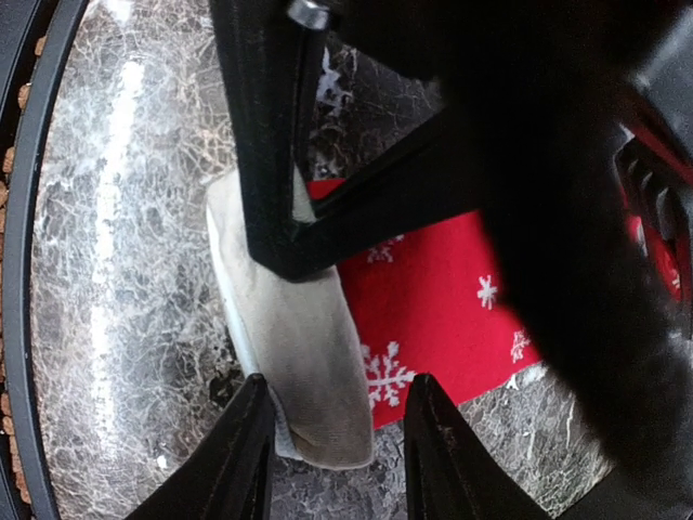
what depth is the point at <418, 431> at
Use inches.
2.7
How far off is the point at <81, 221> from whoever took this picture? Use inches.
3.5
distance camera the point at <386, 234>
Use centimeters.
7.3
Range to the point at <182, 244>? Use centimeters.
9.9
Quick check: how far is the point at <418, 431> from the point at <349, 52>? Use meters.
0.114
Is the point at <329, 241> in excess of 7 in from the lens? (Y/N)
N
